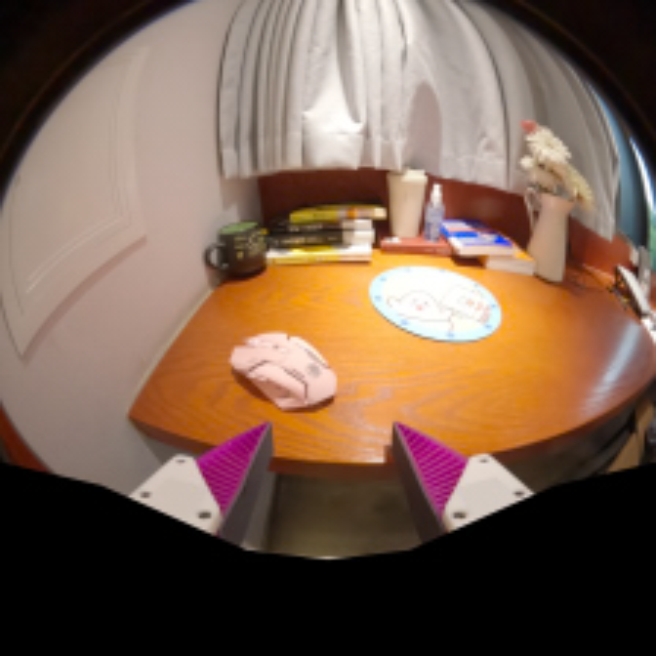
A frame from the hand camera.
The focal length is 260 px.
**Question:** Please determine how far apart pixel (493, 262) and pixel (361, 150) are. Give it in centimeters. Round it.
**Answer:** 36

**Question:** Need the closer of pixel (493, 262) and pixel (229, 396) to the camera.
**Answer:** pixel (229, 396)

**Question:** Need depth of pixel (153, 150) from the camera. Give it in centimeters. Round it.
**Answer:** 22

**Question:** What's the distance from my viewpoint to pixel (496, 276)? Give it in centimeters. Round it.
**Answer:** 44

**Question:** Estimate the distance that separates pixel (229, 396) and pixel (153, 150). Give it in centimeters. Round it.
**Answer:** 35

